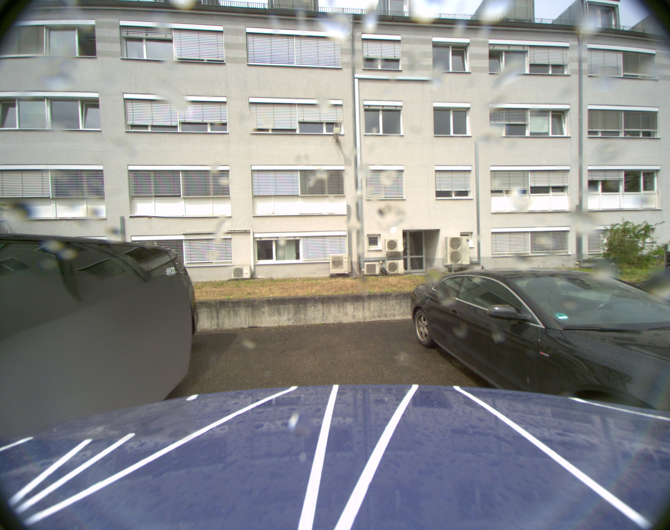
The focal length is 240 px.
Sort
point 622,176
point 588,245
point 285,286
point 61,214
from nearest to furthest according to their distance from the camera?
1. point 285,286
2. point 61,214
3. point 588,245
4. point 622,176

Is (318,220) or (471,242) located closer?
(318,220)

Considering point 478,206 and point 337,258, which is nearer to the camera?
point 337,258

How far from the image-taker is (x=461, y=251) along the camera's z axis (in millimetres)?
10917

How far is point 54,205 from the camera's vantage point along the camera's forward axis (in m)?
10.1

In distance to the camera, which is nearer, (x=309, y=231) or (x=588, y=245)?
(x=309, y=231)

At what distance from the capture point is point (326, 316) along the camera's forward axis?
5.53 meters

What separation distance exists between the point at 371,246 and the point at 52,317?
406 inches

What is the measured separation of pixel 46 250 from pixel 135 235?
3.68 meters

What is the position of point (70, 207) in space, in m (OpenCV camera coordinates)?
(-11.48, -2.58, 10.17)

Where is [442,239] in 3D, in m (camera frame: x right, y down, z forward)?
(5.13, -1.37, 11.42)

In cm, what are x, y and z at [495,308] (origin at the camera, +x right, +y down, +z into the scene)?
(267, 68, 393)

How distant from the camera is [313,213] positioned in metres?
11.0

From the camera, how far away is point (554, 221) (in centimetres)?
1192

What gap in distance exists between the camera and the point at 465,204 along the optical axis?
11.5 m

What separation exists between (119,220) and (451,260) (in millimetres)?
14783

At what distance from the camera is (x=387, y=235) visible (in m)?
11.2

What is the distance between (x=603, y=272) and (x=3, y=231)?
23340 millimetres

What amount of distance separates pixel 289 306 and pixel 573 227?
592 inches

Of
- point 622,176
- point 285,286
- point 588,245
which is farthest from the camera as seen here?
point 622,176

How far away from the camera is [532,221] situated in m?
11.8

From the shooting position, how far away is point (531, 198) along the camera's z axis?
11.9 meters

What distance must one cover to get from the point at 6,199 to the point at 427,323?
16.8 metres
